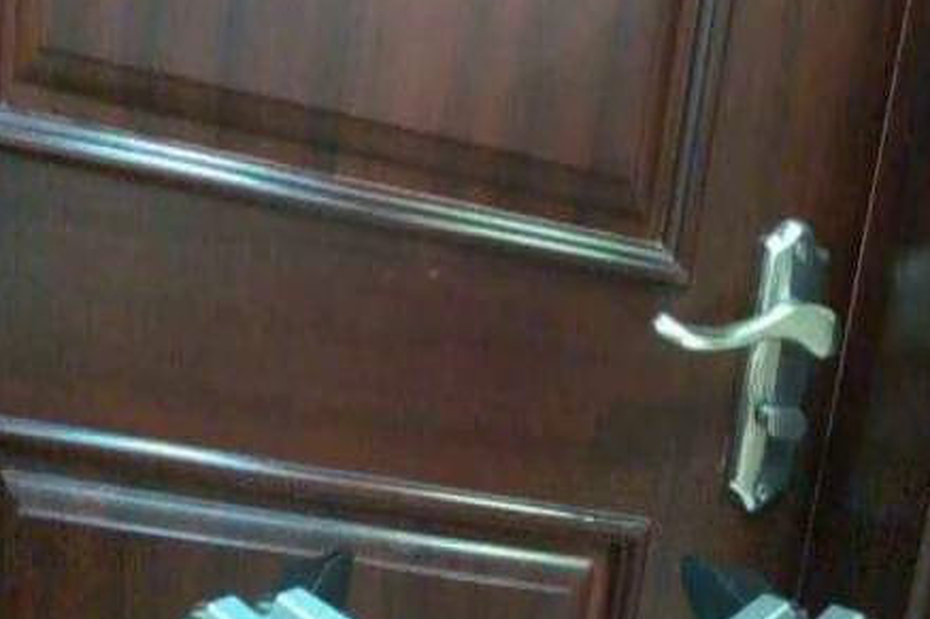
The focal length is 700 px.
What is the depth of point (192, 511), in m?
0.470
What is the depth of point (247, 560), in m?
0.479
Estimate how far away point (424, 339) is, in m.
0.470
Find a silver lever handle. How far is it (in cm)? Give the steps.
Position in the image: (807, 324)
Edge pixels: (654, 322), (837, 331)
Size in the image = sqrt((837 - 654)^2 + (331 - 322)^2) = 183 px
Real size ≈ 11.9 cm
Depth = focal length * real size / size in the image = 700 * 11.9 / 183 = 45.5 cm
